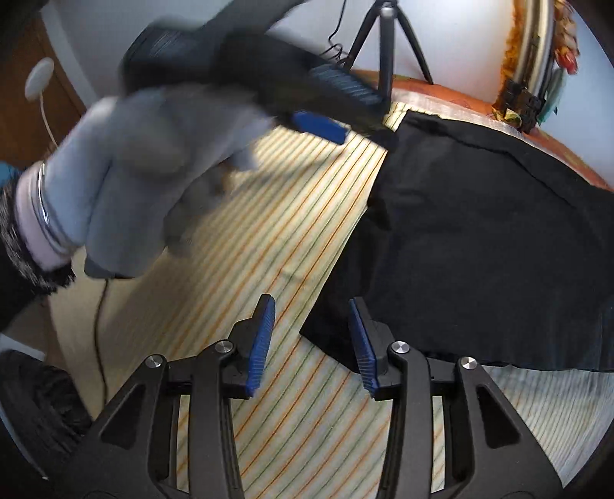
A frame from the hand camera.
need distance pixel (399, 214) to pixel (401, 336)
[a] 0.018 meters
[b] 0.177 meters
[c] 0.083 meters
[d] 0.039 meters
[c] 0.083 meters

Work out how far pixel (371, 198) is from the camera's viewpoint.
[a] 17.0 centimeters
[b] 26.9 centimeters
[a] 17.0 centimeters

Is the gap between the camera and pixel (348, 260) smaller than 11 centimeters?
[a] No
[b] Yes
[a] No

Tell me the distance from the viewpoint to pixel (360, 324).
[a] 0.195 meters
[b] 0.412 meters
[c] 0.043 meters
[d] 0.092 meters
[d] 0.092 meters

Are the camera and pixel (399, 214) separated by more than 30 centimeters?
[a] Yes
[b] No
[b] No

